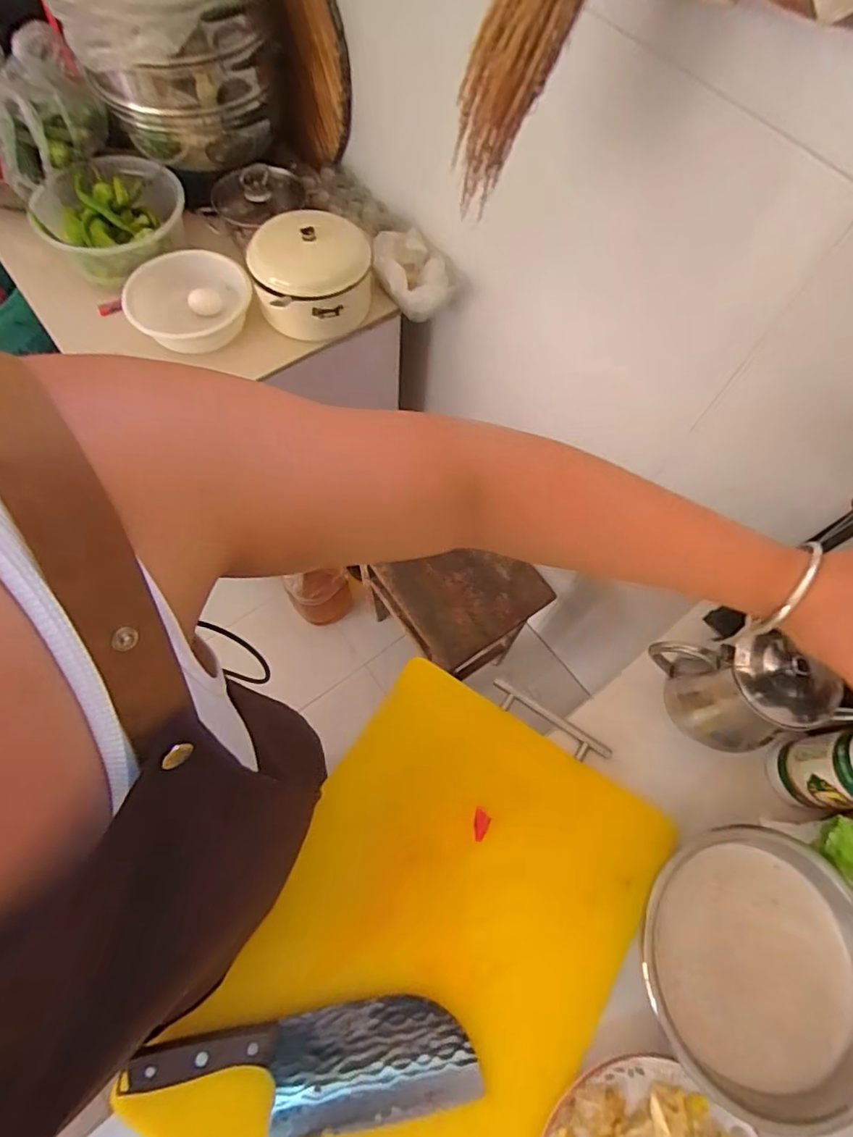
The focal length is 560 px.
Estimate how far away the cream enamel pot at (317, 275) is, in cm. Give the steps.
Edge pixels: (309, 210), (309, 342)
True size ≈ 21.5 cm
Size in the image = 342 - 210 = 132 px
Distance = focal length * true size / size in the image = 560 * 21.5 / 132 = 91.2 cm
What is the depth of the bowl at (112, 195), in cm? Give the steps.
Edge pixels: (27, 218), (182, 218)
True size ≈ 26.2 cm
Size in the image = 182 - 27 = 155 px
Distance = focal length * true size / size in the image = 560 * 26.2 / 155 = 94.7 cm
